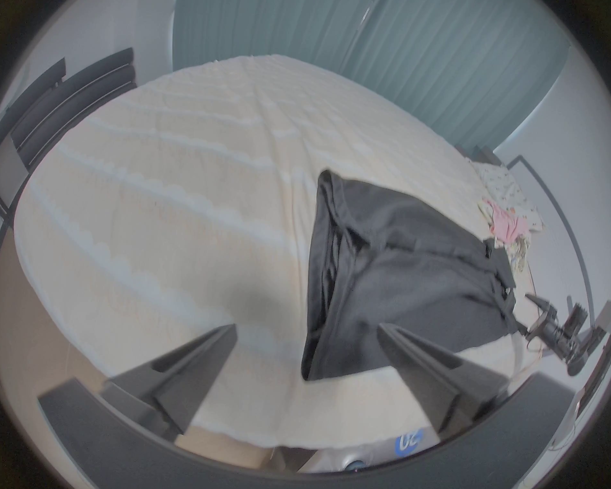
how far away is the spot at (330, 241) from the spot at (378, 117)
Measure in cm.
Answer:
54.1 centimetres
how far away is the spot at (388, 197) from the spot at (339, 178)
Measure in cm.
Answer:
7.3 centimetres
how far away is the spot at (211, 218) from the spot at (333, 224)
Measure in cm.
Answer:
11.1 centimetres
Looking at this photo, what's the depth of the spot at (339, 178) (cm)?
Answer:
19.7 centimetres
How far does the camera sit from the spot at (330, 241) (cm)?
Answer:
15.1 centimetres
